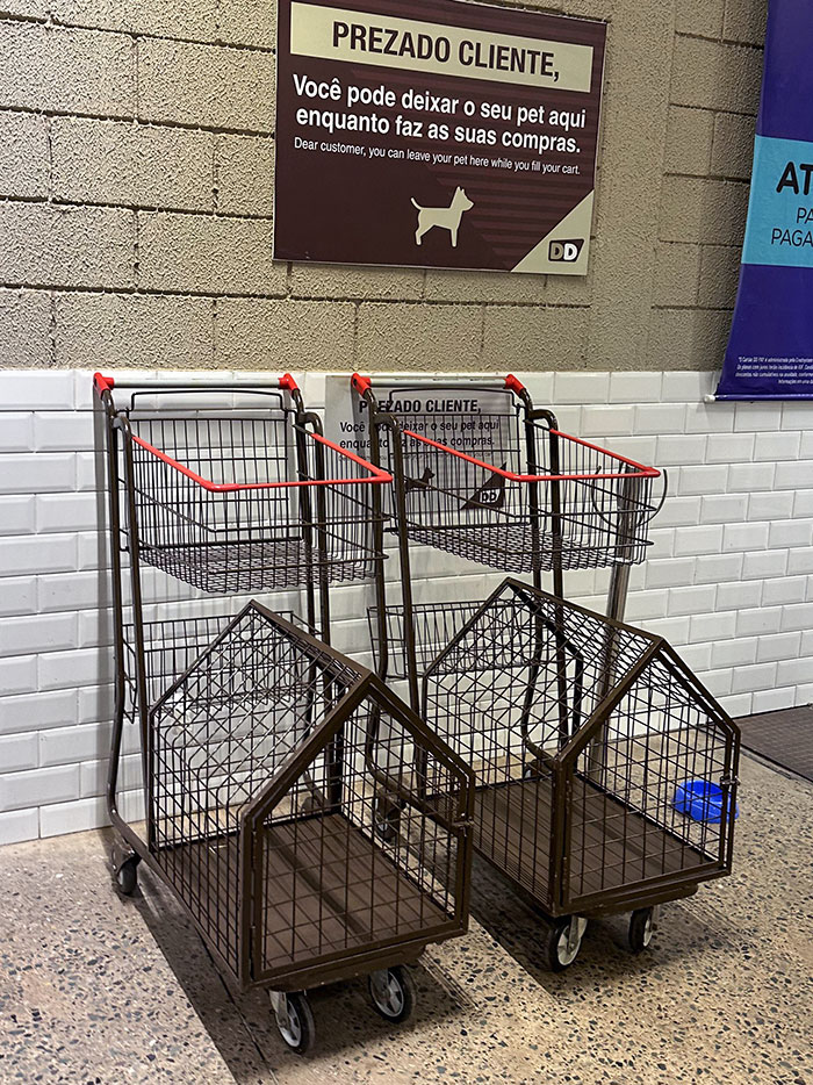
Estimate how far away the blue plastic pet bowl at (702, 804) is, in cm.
314.3
